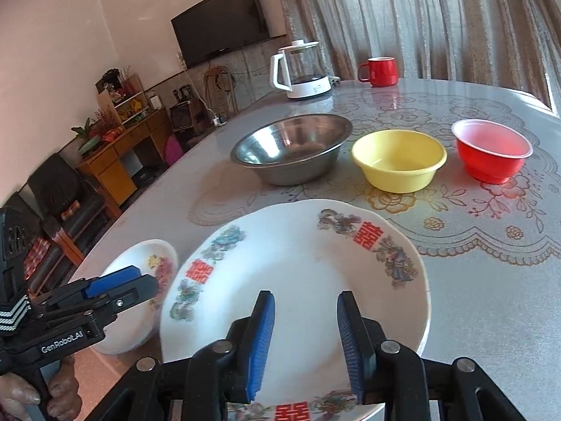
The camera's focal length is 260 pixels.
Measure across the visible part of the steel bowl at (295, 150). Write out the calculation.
Real size ≈ 14.1 cm
Edge pixels: (239, 165), (348, 136)
Size in pixels = √((348 − 239)² + (165 − 136)²) = 113 px
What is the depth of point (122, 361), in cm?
19.0
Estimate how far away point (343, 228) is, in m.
0.214
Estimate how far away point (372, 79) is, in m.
0.643
